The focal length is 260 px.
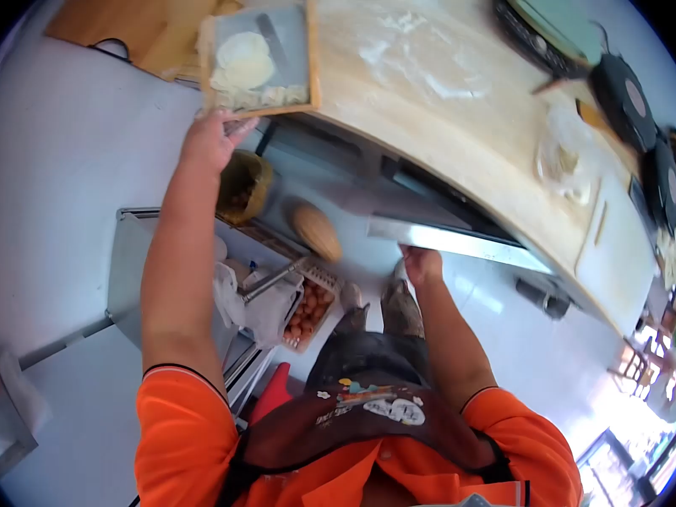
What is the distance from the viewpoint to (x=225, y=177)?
3.221ft

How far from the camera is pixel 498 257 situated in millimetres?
494

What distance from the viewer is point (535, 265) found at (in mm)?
481

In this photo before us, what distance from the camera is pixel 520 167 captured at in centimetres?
36.5

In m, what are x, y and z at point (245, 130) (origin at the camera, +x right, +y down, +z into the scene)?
(-0.141, -0.190, 0.349)

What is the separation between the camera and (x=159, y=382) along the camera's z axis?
0.176 meters

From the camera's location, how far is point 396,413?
0.231 meters

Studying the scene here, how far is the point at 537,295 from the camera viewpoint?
3.122ft

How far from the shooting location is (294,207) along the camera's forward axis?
122.7 cm

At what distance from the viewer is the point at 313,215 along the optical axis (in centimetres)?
118.7

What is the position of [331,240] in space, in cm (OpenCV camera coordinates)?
(-3.0, -5.6, 115.6)

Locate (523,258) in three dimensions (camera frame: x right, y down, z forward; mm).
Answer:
(423, 5, 483)
